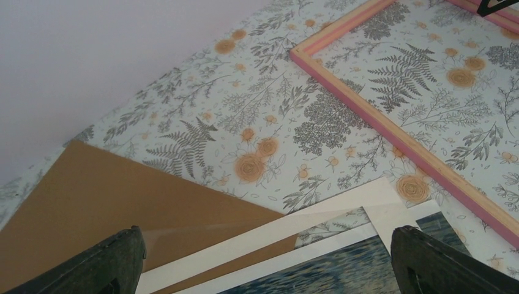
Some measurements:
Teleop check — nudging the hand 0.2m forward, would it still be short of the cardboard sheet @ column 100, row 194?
yes
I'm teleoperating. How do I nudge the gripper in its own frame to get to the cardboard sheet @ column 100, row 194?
left 0.245m, down 0.159m, forward 0.250m
